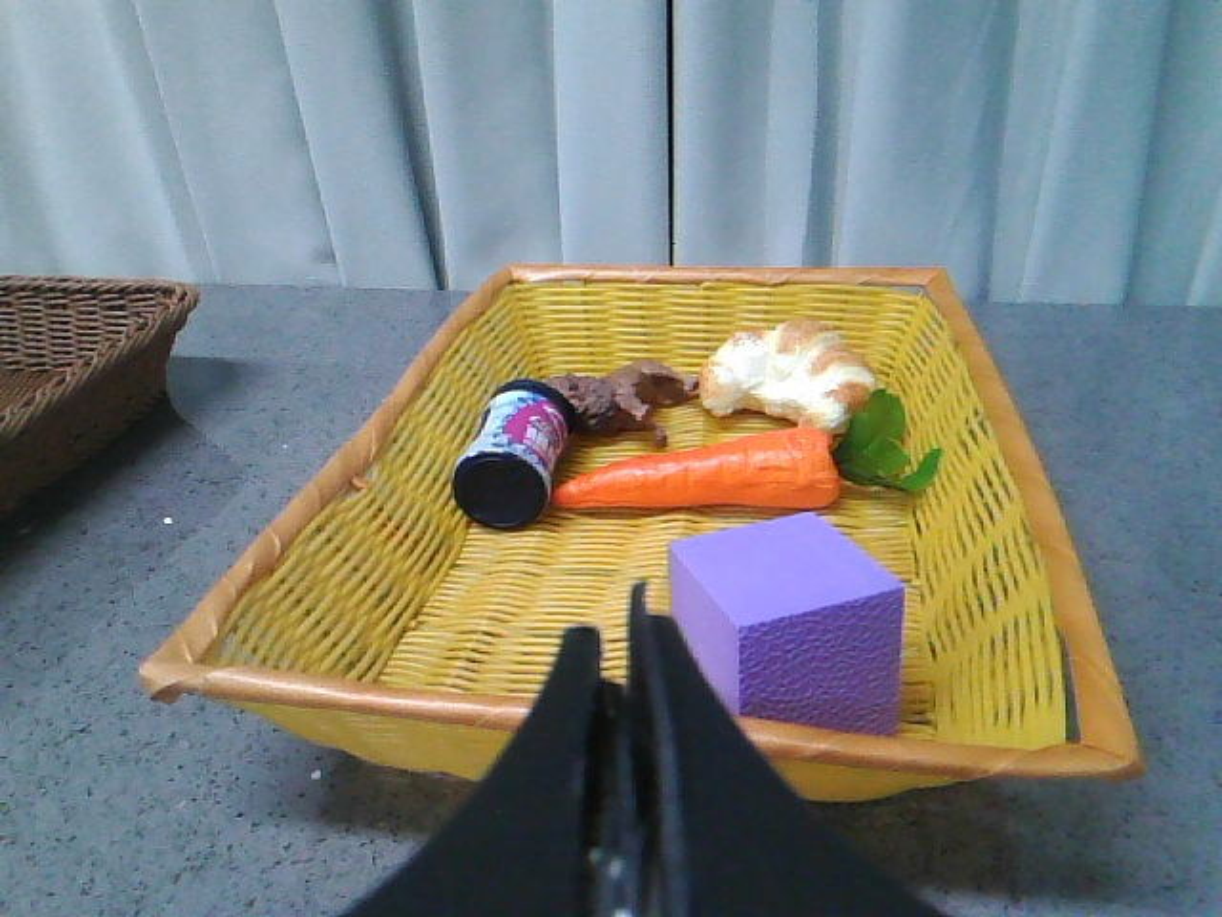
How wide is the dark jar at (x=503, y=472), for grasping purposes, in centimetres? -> 4.0 cm.
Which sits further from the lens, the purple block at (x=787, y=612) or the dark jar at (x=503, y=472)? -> The dark jar.
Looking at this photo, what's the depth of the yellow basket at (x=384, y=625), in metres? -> 0.387 m.
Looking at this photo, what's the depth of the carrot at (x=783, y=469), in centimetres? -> 45.7 cm.
